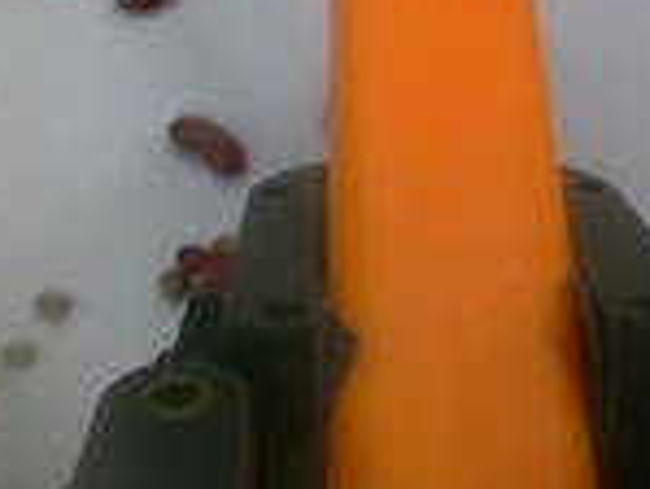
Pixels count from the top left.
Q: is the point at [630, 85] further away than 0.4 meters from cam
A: Nope.
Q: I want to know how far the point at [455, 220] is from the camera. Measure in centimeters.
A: 7.7
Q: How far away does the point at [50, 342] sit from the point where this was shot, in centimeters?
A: 16.8
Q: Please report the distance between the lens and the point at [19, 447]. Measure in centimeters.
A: 15.9
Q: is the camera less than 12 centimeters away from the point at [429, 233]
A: Yep.
